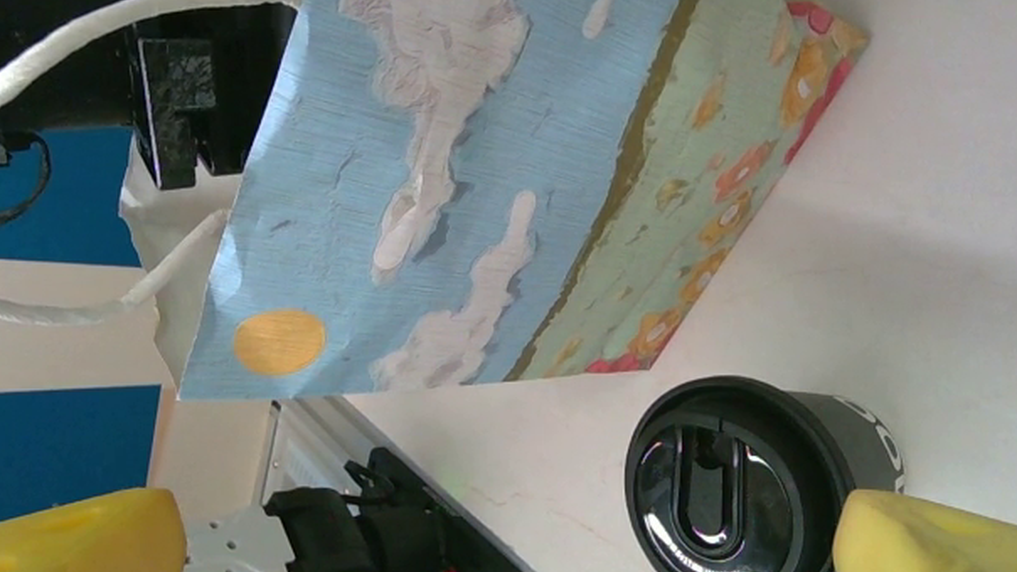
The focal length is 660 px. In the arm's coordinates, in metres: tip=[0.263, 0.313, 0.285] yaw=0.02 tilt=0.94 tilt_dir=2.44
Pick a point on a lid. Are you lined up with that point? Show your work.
Lid: at (731, 490)
Going straight down, the gripper lands at: (964, 411)
Gap right in the image ≈ -0.044 m
Gap up in the image ≈ -0.022 m
Image right, in the arm's axes = (cos(yaw), sin(yaw)) = (cos(0.02), sin(0.02)) = (1.000, 0.020)
Image up, in the arm's axes = (-sin(yaw), cos(yaw)) = (-0.020, 1.000)
Move = gap right * image right + gap up * image up = -0.044 * (1.000, 0.020) + (-0.022) * (-0.020, 1.000) = (-0.044, -0.023) m
Goal = tip + move = (0.263, 0.313) + (-0.044, -0.023) = (0.219, 0.290) m
Distance to move = sqrt((-0.044)^2 + (-0.023)^2) = 0.050 m
Lined up (within 0.02 m)? 0.050 >= 0.02, so no
